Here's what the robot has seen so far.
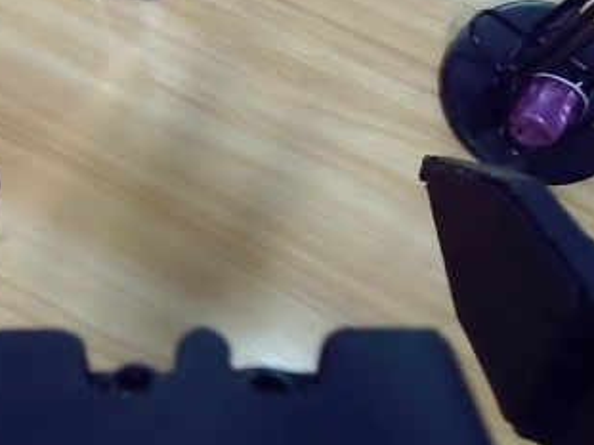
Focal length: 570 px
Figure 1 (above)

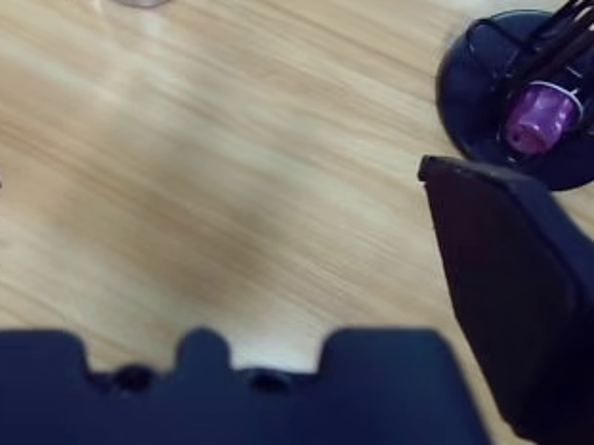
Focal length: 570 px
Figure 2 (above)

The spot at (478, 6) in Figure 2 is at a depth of 36.9 centimeters.
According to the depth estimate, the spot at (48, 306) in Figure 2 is 29.7 centimeters from the camera.
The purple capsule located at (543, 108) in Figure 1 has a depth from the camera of 30.7 centimeters.
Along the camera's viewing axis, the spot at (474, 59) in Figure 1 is 34.6 centimeters out.
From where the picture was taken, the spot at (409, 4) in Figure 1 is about 35.6 centimeters away.
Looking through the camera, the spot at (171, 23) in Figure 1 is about 33.1 centimeters away.
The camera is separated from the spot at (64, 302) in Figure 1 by 29.6 centimeters.
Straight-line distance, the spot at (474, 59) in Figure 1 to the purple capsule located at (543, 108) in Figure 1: 5.7 centimeters.
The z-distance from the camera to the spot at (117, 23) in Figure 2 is 33.2 centimeters.
